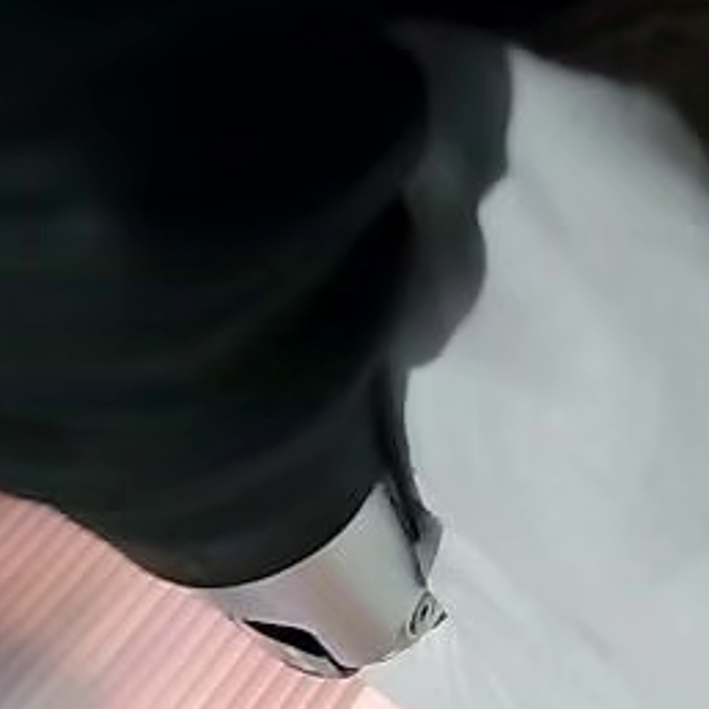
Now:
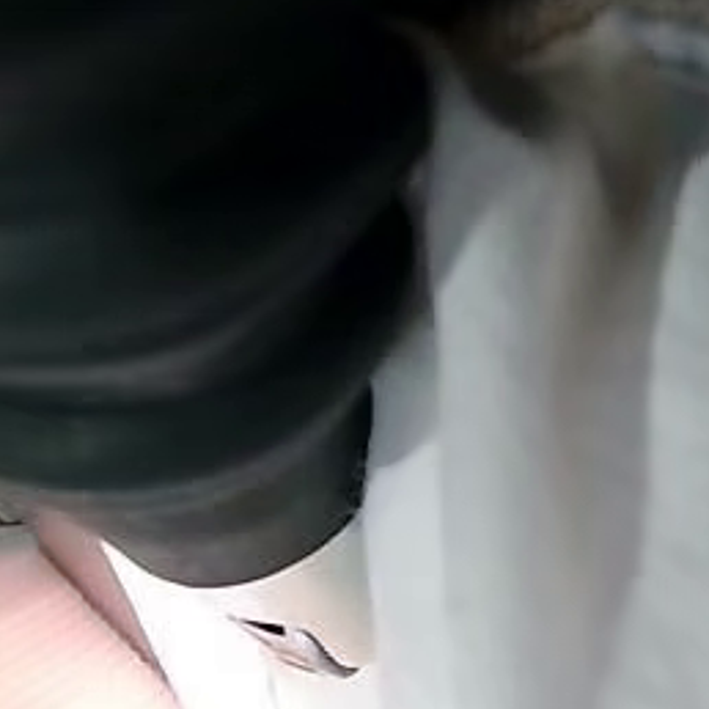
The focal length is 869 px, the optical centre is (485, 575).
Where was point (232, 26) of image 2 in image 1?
on the gripper
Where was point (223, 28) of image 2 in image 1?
on the gripper
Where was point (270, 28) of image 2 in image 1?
on the gripper
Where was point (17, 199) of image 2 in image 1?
on the gripper
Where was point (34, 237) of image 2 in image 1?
on the gripper
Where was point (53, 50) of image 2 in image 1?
on the gripper
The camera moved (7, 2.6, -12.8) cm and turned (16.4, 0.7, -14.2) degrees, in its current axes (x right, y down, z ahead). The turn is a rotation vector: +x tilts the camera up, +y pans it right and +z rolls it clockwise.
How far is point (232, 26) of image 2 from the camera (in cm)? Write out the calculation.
Match in image 1: it moves with the camera, so can't triangulate
Depth by eye ≈ 6.8 cm
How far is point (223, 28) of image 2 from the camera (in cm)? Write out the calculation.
Match in image 1: it moves with the camera, so can't triangulate
Depth by eye ≈ 6.8 cm
